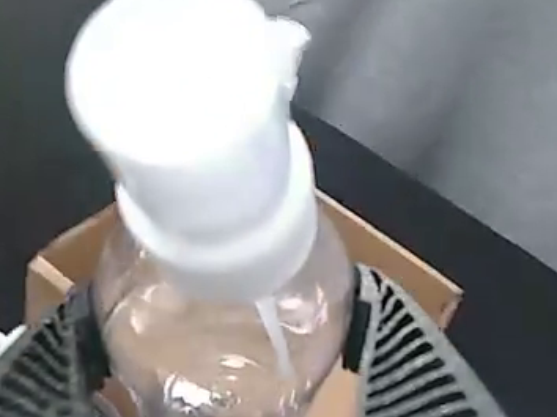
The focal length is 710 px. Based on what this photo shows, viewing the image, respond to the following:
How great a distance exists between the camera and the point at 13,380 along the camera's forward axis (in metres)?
0.099

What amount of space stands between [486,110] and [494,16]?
8.5cm

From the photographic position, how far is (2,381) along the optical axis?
0.323 feet

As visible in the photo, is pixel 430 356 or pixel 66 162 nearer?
pixel 430 356

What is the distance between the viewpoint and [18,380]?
0.326 feet

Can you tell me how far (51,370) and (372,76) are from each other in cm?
57.7

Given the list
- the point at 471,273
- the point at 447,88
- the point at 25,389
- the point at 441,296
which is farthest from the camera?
the point at 447,88

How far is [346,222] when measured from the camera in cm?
37.4

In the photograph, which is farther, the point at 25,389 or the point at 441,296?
the point at 441,296

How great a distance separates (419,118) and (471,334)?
30.2 centimetres

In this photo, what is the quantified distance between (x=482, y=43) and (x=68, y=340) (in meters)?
0.567

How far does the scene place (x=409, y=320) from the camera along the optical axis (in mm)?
113

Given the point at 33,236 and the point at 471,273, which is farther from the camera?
the point at 471,273

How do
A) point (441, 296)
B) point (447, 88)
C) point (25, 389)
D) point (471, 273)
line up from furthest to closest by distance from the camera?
point (447, 88) > point (471, 273) > point (441, 296) > point (25, 389)

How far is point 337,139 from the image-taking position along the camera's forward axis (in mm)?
487

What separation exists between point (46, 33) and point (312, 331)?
439mm

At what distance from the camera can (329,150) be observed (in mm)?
477

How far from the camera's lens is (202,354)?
0.110 m

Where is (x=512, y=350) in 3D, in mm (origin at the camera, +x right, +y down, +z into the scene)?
(126, 76, 398)

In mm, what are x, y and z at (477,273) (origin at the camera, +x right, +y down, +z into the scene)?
(118, 38, 432)

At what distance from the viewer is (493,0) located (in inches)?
23.26

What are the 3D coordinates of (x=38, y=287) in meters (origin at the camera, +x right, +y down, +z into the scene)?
(-0.101, 0.033, 0.301)

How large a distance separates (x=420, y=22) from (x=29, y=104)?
0.345 metres
